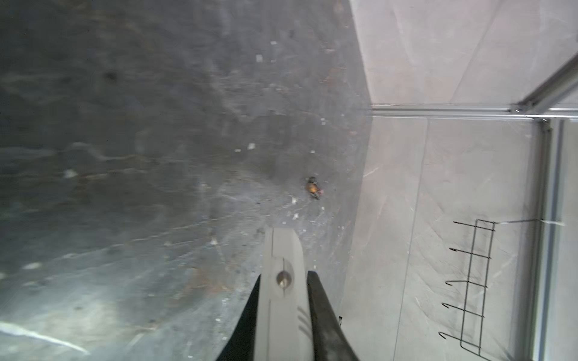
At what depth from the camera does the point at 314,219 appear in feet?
1.129

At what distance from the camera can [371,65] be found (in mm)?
552

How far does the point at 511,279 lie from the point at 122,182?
87.8 centimetres

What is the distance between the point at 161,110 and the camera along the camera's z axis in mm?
110

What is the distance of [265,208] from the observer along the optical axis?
210mm

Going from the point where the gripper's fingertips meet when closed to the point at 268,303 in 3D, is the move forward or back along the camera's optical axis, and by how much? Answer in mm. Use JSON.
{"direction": "back", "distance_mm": 31}

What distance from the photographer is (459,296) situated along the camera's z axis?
1.964 feet

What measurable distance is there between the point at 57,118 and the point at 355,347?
3.011 feet

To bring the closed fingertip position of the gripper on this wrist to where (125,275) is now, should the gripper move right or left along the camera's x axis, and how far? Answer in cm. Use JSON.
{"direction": "left", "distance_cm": 8.5}

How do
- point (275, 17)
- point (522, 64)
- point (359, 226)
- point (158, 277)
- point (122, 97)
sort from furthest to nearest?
point (359, 226), point (522, 64), point (275, 17), point (158, 277), point (122, 97)

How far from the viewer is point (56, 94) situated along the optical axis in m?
0.077

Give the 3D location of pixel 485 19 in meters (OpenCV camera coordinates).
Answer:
(0.362, -0.261, 0.370)

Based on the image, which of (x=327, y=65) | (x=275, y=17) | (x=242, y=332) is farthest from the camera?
(x=327, y=65)

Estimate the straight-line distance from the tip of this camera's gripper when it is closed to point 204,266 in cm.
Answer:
8.5

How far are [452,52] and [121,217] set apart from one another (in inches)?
25.19

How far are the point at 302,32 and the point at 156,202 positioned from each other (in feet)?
0.707

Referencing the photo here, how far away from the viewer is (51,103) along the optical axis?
0.250ft

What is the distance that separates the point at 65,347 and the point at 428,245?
2.647ft

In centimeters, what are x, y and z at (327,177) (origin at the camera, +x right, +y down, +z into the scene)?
(7.3, 0.9, 37.4)

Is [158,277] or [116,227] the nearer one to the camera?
[116,227]

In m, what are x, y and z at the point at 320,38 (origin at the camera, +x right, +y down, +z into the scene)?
(0.042, -0.165, 0.267)

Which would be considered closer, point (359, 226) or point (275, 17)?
point (275, 17)

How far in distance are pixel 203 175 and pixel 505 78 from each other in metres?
0.734

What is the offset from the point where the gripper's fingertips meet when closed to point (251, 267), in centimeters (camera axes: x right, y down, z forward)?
(-3.6, 3.9, 10.8)

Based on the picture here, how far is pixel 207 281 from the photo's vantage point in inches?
6.09

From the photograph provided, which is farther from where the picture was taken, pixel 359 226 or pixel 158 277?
pixel 359 226

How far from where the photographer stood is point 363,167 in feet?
2.268
